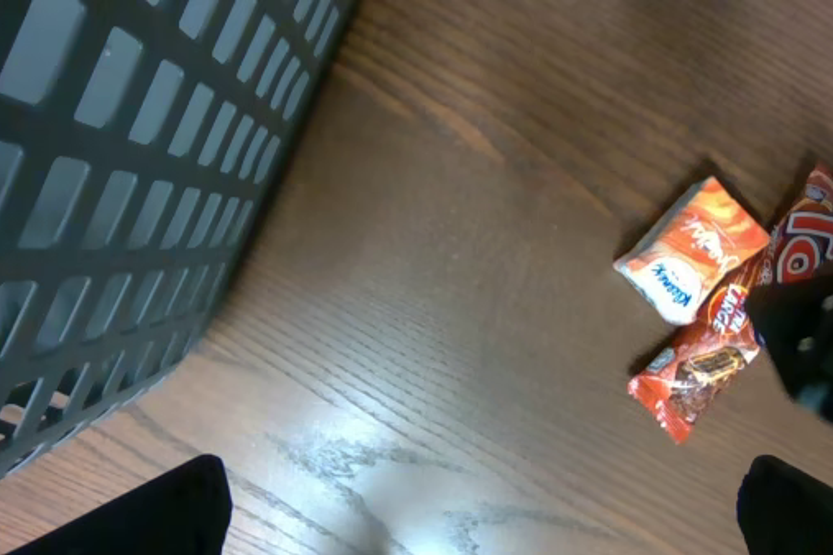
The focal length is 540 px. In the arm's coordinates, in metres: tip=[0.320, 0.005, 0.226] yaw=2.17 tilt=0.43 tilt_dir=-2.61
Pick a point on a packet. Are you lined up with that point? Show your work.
Packet: pixel (827, 222)
Where the gripper would land: (466, 339)
Offset right in the picture ≈ 0.204 m
Offset up in the picture ≈ 0.074 m
Picture right, in the arm's axes = (cos(yaw), sin(yaw)) = (cos(2.17), sin(2.17)) = (-0.564, 0.826)
Picture up, in the arm's axes = (-sin(yaw), cos(yaw)) = (-0.826, -0.564)
Move = offset right × picture right + offset up × picture up = 0.204 × (-0.564, 0.826) + 0.074 × (-0.826, -0.564) = (-0.176, 0.127) m
New position = tip + move = (0.320, 0.005) + (-0.176, 0.127) = (0.144, 0.132) m
Length of the move = √((-0.176)² + 0.127²) = 0.217 m
Lined up (within 0.02 m)? 0.217 ≥ 0.02, so no
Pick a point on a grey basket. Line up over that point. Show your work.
Grey basket: pixel (133, 99)
Where the gripper would land: (466, 339)
Offset right in the picture ≈ -0.098 m
Offset up in the picture ≈ 0.087 m
Picture right, in the arm's axes = (cos(yaw), sin(yaw)) = (cos(2.17), sin(2.17)) = (-0.564, 0.826)
Picture up, in the arm's axes = (-sin(yaw), cos(yaw)) = (-0.826, -0.564)
Move = offset right × picture right + offset up × picture up = -0.098 × (-0.564, 0.826) + 0.087 × (-0.826, -0.564) = (-0.017, -0.130) m
New position = tip + move = (0.320, 0.005) + (-0.017, -0.130) = (0.303, -0.125) m
Length of the move = √((-0.017)² + (-0.130)²) = 0.131 m
Already lined up (within 0.02 m)? 0.131 ≥ 0.02, so no
